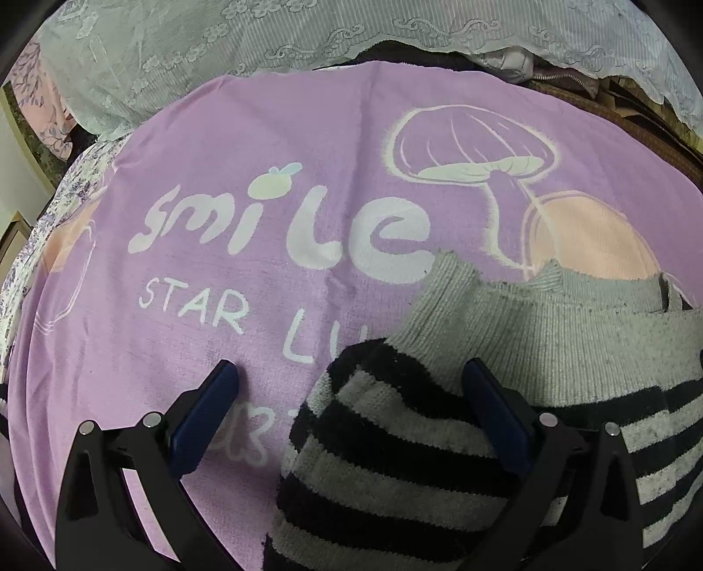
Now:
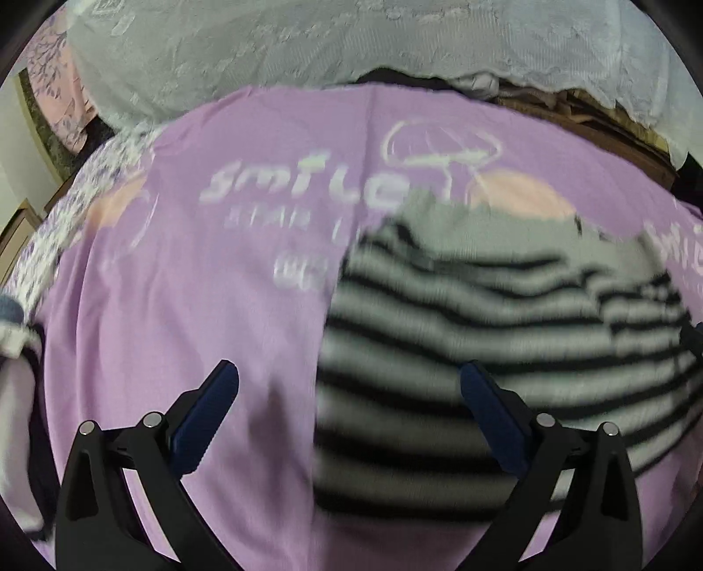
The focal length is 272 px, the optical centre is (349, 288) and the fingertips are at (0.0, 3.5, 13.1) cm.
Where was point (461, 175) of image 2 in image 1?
[509, 195]
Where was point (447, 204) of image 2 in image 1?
[497, 277]
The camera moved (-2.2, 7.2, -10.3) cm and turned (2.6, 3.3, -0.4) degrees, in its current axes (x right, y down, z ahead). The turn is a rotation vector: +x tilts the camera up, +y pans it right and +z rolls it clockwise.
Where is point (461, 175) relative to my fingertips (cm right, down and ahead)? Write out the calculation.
Match in image 1: (509, 195)
Lens distortion: too large to triangulate
Depth: about 27.1 cm
Right of the camera: about 12.7 cm
Down from the camera: about -12.9 cm
From the fingertips = (right, down, depth) - fingertips = (12.7, -12.9, 27.1) - (0.0, 3.5, 13.1) = (12.7, -16.4, 14.0) cm
Between the fingers? no
